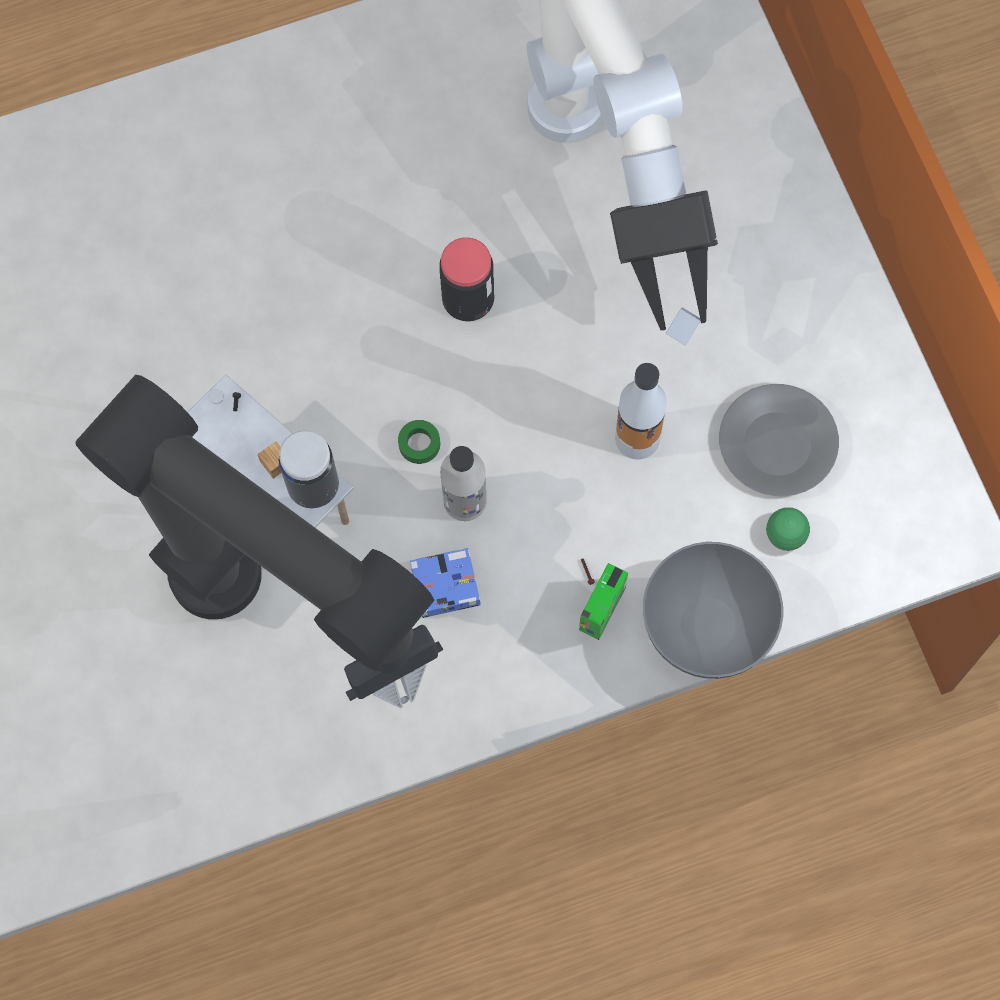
the ball at column 788, row 529 range from camera (m) ... 2.7
3D distance between the surface at column 964, row 54 and the bottle at column 463, row 484 (m) ... 1.7
farther one between the box at column 447, row 581 and the surface at column 761, row 673 ... surface at column 761, row 673
camera-to-bottle at column 463, row 484 distance (m) ... 2.7
sensor-to-jar at column 308, row 469 distance (m) ... 2.5
